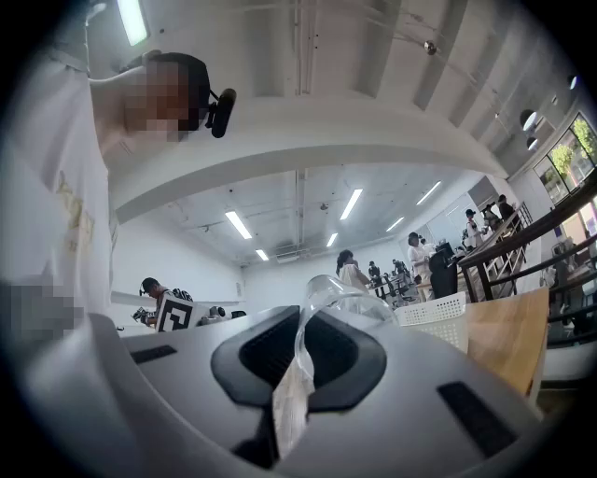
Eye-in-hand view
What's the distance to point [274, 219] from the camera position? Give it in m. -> 4.035 meters.
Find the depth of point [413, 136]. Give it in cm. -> Maybe 120.6 centimeters.
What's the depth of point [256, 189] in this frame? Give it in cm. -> 281.3 centimeters, roughly.
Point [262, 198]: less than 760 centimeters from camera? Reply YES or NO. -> YES
